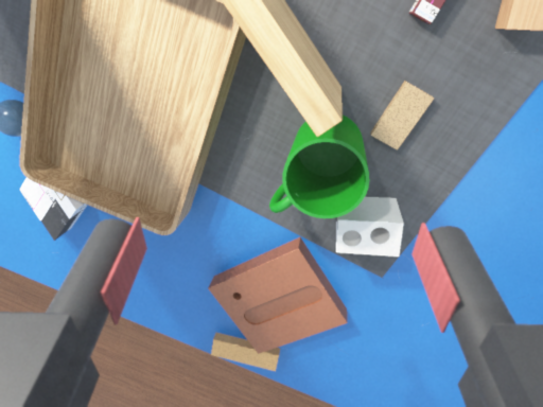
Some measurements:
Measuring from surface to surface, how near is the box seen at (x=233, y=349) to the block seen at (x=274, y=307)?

roughly 7 mm

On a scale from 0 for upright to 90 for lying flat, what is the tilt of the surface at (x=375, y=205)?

roughly 0°

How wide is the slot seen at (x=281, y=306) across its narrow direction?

roughly 28 mm

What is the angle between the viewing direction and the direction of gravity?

roughly 27°

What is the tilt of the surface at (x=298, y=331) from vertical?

roughly 90°

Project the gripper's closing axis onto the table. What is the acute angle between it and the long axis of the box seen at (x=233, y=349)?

roughly 9°

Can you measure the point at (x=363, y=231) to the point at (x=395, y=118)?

roughly 120 mm

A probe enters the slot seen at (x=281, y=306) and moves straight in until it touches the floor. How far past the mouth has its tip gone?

roughly 4 mm

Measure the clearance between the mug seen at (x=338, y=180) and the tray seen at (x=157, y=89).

roughly 86 mm

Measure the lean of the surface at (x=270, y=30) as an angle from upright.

roughly 90°

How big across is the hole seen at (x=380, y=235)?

roughly 20 mm

